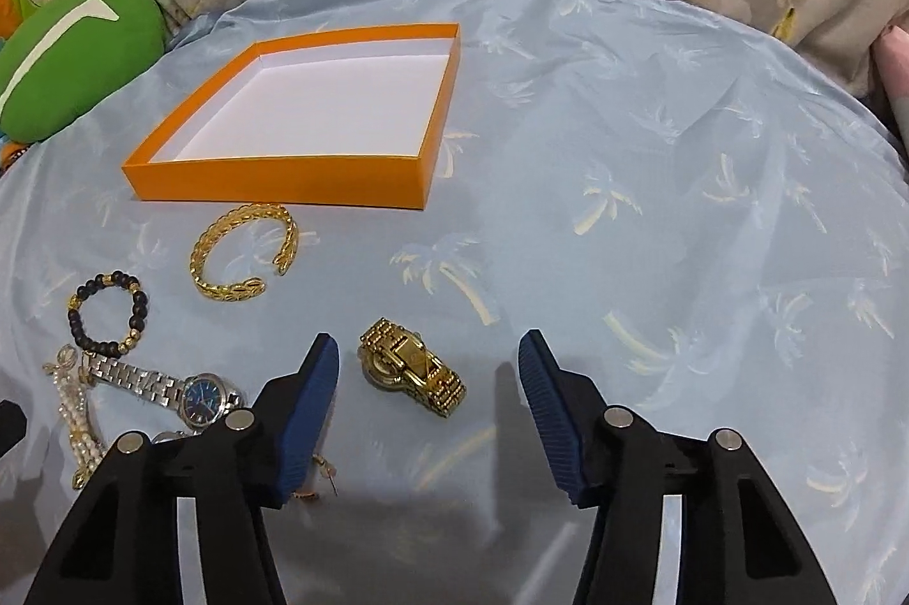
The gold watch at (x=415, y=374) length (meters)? close to 0.041m
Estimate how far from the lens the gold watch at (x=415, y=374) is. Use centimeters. Maybe 12.7cm.
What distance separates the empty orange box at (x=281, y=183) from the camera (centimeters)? The camera is 20.0cm from the empty orange box at (x=281, y=183).
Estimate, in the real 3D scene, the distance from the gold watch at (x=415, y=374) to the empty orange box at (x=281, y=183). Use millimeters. Somewhere around 129mm.
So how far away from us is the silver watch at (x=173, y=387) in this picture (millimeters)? Close to 130mm.
